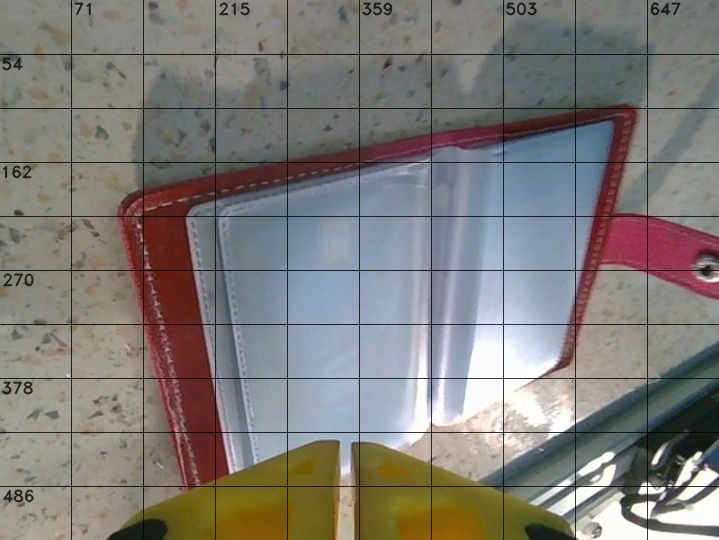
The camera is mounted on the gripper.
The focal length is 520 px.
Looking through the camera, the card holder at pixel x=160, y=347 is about 4.3 inches away.
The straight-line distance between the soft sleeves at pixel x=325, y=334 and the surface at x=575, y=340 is 4.9 inches.
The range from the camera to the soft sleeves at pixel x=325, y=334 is 5.1 inches.
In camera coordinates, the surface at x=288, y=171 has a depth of 4.3 inches.
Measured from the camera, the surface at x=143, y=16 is 3.4 inches away.
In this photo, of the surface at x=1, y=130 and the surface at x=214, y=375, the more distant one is the surface at x=214, y=375.
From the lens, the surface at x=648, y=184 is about 7.9 inches away.
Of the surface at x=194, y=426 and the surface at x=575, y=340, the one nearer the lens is the surface at x=194, y=426.
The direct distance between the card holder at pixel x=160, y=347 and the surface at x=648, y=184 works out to 7.3 inches.
